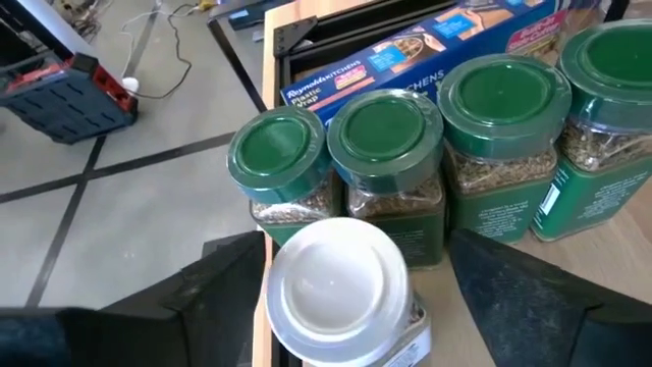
Looking from the camera, where would a wedge on the green-lidded spice jar at (503, 103) stop it from drifting sideways into the green-topped jar at (281, 171), left or right?
left
When packing items in order from the camera's right side to its left side, would the gripper be packed before the green-lidded spice jar at (503, 103)?
no
